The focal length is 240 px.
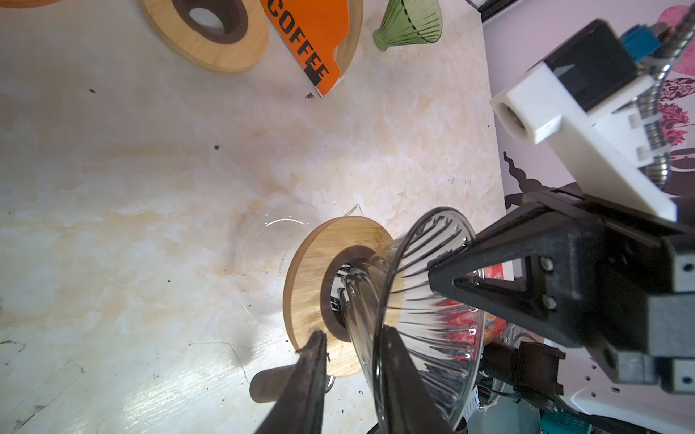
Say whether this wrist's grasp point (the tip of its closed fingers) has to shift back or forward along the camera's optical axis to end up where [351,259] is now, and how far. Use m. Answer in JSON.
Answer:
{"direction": "forward", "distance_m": 0.074}

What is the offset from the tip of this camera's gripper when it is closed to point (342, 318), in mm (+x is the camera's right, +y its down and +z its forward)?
(-5, 17, 64)

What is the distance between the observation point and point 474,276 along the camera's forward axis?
0.165 m

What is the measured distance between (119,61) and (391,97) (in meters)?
0.326

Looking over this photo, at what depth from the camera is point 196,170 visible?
21.9 cm

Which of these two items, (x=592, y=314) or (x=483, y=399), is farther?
(x=483, y=399)

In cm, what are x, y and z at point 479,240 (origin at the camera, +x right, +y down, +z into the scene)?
(8.0, 2.0, 15.2)

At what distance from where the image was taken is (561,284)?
124 mm

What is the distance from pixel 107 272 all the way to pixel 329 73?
0.266m

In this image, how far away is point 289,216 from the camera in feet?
0.890

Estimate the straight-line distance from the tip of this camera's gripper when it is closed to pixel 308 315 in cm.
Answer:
5.8

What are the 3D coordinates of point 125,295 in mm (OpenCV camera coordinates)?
(-172, 63, 184)

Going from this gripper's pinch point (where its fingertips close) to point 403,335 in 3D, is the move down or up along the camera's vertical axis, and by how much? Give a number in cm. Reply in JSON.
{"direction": "down", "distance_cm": 3.1}

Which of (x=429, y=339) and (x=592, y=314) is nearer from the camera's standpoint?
(x=592, y=314)

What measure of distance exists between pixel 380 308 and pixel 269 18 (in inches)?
12.20

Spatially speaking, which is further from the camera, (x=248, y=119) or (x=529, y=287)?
(x=248, y=119)

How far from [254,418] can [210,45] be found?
323mm

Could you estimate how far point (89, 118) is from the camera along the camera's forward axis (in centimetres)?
17.9

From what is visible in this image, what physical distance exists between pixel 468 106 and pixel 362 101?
0.338 meters

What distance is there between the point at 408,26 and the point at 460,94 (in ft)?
0.937

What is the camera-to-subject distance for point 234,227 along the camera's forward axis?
235 mm

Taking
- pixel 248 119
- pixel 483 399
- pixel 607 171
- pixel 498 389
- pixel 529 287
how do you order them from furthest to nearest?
pixel 483 399
pixel 498 389
pixel 248 119
pixel 529 287
pixel 607 171

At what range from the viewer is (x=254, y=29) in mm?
235

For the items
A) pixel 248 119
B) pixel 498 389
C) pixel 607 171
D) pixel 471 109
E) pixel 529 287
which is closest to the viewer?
pixel 607 171

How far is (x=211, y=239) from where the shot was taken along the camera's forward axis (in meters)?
0.222

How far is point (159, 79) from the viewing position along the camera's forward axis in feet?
0.678

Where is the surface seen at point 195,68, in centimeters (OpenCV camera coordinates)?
(-14.4, -11.9, 22.4)
